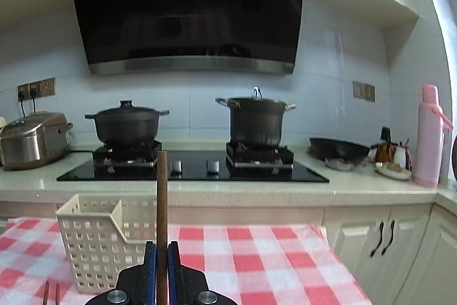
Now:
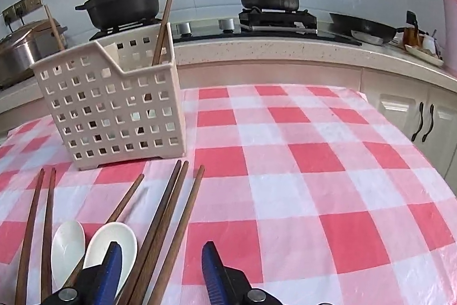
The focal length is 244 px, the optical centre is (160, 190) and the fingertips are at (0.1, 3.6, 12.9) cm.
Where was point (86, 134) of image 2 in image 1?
[90, 272]
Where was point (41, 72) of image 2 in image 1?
[64, 222]
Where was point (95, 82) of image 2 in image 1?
[104, 241]
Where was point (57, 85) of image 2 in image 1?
[74, 234]
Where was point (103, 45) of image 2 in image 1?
[114, 212]
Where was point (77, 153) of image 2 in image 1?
[81, 282]
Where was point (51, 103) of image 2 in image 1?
[67, 244]
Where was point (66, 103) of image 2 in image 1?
[79, 248]
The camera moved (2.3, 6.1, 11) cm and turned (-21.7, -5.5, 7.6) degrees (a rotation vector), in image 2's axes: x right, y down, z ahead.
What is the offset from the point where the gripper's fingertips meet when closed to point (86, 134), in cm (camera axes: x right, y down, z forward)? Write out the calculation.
Same point in image 1: (90, 272)
Lens distortion: too large to triangulate
Depth by eye ≈ 26.6 cm
Right of the camera ≈ -8.5 cm
Down from the camera ≈ -6.3 cm
From the fingertips = (right, down, depth) - fingertips = (-8.5, -6.3, 26.6) - (0.1, 3.6, 12.9) = (-8.6, -9.9, 13.7) cm
If I closed now, would that point be between the fingertips? no
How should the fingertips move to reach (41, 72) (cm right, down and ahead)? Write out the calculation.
Same point in image 1: (64, 222)
Lens distortion: too large to triangulate
Depth by eye ≈ 21.6 cm
Right of the camera ≈ -12.7 cm
Down from the camera ≈ -12.6 cm
From the fingertips = (right, down, depth) - fingertips = (-12.7, -12.6, 21.6) - (0.1, 3.6, 12.9) = (-12.8, -16.2, 8.7) cm
If I closed now, would that point be between the fingertips? no
